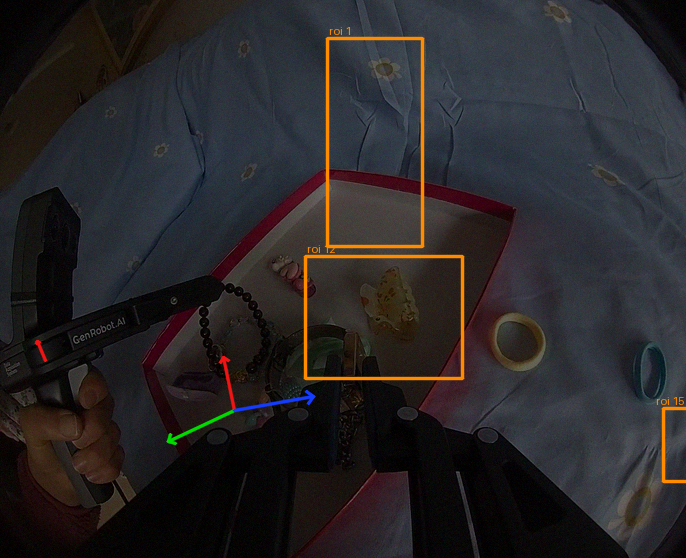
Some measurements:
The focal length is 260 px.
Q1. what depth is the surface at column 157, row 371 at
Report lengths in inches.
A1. roughly 7.8 in

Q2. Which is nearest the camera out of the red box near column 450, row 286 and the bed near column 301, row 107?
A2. the red box

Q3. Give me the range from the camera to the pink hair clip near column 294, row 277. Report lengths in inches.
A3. roughly 8.4 in

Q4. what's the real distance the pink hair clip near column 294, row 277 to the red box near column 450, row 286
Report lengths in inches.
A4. roughly 4.8 in

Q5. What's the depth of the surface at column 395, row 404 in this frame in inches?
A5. roughly 3.4 in

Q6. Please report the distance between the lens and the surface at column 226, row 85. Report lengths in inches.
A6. roughly 16.2 in

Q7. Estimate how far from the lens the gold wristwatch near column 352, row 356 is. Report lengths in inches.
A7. roughly 4.8 in

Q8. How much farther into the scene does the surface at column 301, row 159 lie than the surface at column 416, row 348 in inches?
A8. roughly 9.6 in

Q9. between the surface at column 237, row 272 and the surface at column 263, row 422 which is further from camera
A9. the surface at column 237, row 272

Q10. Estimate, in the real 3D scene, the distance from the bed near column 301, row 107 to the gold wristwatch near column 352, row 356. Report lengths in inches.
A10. roughly 17.5 in

